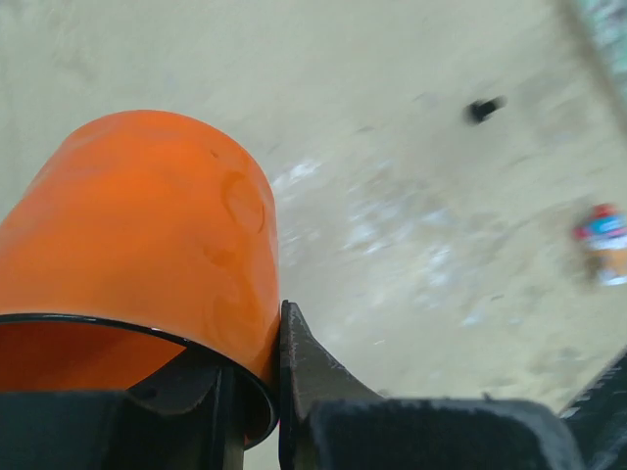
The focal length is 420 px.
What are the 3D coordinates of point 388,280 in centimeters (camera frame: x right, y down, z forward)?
(6.7, 4.1, 38.4)

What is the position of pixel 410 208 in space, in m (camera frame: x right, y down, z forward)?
(0.089, -0.025, 0.393)

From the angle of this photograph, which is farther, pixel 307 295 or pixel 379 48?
pixel 379 48

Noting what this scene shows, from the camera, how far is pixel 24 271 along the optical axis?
3.16 inches

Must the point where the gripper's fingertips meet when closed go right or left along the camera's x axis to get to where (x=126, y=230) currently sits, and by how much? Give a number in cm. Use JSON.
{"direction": "left", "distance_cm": 2.4}

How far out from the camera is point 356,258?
376mm

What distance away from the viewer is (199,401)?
0.06 meters

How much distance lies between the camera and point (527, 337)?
42.3cm

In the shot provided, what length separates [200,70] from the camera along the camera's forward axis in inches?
13.53

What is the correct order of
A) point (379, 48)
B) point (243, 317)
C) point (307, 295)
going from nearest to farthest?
1. point (243, 317)
2. point (307, 295)
3. point (379, 48)

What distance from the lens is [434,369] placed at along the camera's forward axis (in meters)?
0.39

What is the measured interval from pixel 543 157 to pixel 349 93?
21.2cm

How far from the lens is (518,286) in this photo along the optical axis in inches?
16.62

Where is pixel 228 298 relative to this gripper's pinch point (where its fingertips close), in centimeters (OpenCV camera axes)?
(-0.2, -1.1, -5.2)

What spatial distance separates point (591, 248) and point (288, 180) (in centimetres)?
30.8

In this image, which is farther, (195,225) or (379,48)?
(379,48)

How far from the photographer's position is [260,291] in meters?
0.11

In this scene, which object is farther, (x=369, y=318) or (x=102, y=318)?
(x=369, y=318)

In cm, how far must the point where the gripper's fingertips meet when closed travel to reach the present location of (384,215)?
25.5

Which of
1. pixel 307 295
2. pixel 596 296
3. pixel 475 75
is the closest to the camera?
pixel 307 295

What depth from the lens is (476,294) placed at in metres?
0.41

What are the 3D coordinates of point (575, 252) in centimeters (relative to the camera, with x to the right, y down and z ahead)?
(26.6, 1.8, 44.3)

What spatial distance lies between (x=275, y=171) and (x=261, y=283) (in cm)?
25.9

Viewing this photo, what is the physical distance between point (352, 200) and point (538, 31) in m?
0.27

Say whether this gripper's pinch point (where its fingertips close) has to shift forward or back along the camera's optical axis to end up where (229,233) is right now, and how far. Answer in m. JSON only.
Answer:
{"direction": "back", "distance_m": 0.041}

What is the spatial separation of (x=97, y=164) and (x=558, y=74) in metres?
0.48

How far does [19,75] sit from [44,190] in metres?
0.28
